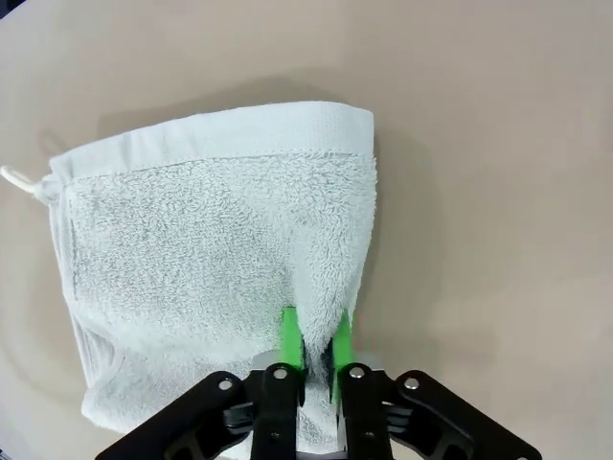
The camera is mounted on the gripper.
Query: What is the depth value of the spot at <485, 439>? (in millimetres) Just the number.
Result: 72
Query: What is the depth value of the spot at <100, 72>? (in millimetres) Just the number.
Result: 147
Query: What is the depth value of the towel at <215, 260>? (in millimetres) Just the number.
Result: 141
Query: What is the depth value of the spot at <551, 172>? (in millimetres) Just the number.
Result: 132
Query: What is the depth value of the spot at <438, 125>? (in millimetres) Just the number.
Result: 135
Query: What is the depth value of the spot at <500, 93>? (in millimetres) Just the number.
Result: 126
